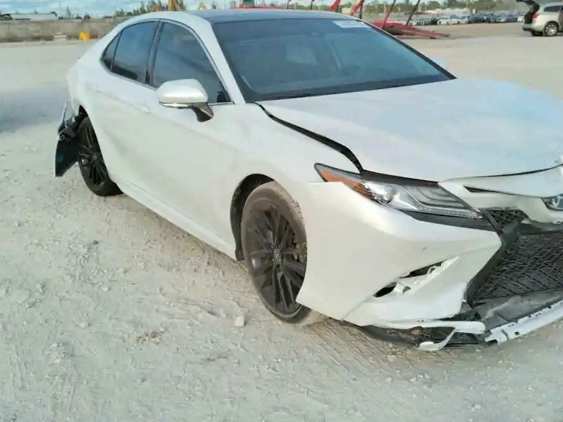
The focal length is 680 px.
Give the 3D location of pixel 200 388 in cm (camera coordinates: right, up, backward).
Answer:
(-36, -80, -313)

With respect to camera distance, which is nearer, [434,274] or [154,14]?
[434,274]

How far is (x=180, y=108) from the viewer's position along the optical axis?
4.14 metres

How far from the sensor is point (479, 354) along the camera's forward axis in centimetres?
325

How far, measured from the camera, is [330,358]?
331cm

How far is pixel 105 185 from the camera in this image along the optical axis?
5831 millimetres

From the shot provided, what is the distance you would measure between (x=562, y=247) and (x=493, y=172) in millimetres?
512

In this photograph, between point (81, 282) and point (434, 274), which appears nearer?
point (434, 274)

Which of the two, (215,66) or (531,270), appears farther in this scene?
(215,66)

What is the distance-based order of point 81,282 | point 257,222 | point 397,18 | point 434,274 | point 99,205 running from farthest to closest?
1. point 397,18
2. point 99,205
3. point 81,282
4. point 257,222
5. point 434,274

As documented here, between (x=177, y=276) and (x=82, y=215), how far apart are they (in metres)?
1.62

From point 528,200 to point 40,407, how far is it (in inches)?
89.8

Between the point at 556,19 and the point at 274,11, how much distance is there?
93.3ft

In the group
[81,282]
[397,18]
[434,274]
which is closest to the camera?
[434,274]

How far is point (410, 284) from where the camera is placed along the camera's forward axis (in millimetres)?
2896

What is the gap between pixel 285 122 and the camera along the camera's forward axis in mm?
3419

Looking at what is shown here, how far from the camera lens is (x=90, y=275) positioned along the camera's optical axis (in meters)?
4.42

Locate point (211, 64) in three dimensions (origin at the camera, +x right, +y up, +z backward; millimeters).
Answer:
(-414, 876, -4040)

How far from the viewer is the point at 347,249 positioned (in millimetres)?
2952

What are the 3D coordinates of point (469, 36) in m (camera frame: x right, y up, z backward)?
(9.37, 8.66, -32.99)

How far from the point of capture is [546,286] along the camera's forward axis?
3049 mm

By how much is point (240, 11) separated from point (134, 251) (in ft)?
5.96

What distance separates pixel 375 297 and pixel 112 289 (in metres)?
1.89
